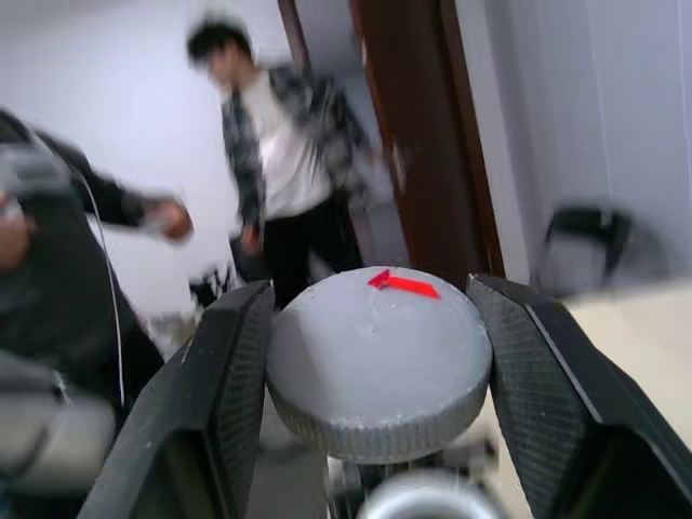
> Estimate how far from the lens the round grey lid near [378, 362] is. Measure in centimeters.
Close to 8.5 centimeters.
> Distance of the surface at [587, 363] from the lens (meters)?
Depth: 0.064 meters.
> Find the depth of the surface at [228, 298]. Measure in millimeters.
87 millimeters.
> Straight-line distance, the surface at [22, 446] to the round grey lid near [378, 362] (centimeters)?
~31.5 centimeters
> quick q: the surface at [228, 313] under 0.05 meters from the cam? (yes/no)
No
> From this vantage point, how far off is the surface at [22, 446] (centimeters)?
Close to 28.3 centimeters.
